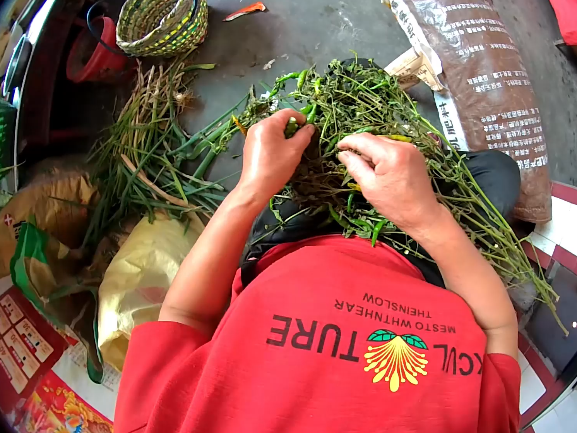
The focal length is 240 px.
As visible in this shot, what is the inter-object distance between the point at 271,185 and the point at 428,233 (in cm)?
16.7

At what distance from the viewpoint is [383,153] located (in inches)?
7.60

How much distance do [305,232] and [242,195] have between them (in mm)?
128

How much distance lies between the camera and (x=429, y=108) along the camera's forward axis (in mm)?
666

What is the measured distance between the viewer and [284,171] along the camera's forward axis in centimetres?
25.1

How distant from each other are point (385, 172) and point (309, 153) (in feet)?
0.42

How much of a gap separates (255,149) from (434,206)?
0.19m

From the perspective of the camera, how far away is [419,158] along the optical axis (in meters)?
0.20

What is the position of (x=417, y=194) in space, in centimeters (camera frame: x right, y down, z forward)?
(11.5, -2.0, 19.2)

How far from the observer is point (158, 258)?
0.62 m

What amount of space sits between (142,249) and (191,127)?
0.44m

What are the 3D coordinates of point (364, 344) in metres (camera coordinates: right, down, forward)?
(0.059, 0.102, 0.164)

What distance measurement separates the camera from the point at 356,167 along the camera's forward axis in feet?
0.75

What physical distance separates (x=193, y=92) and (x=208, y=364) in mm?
832

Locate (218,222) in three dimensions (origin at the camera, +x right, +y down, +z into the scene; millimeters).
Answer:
(-77, 6, 254)

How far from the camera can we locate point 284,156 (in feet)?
0.80

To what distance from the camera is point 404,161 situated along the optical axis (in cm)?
18.7

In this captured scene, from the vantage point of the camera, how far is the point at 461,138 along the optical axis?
508 millimetres
